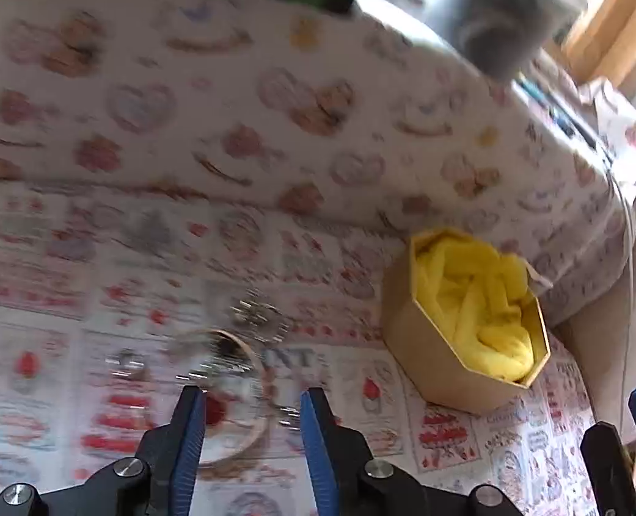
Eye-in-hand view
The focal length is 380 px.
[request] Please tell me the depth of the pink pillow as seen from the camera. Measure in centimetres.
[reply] Not in the image
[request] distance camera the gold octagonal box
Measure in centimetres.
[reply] 24.5 centimeters
